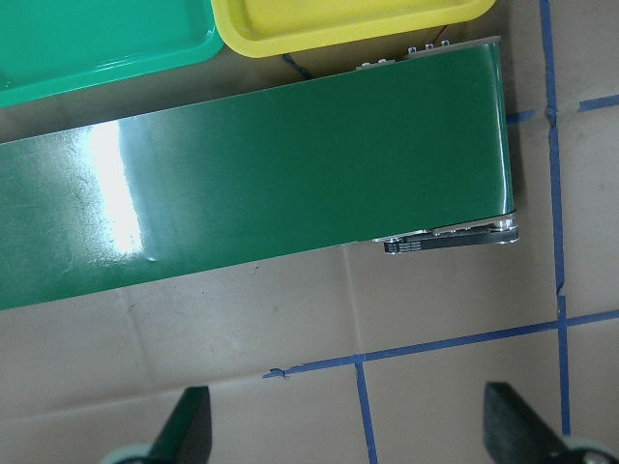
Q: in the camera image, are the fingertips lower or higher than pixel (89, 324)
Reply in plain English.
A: The fingertips are lower in the camera image.
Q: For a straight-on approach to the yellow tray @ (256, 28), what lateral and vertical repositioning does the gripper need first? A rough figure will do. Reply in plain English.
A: Slide 0.07 metres left and 0.23 metres up.
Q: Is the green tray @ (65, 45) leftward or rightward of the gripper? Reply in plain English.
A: Left, I think.
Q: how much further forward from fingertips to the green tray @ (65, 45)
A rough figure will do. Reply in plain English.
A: About 0.30 metres, forward only.
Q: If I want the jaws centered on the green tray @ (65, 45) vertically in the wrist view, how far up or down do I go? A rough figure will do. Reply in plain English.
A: It's 0.21 metres up.
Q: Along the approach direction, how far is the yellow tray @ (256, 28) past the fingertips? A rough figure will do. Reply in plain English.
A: That'd be 0.30 metres.
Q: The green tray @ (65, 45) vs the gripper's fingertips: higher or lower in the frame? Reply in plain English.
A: The green tray @ (65, 45) is higher in the frame.
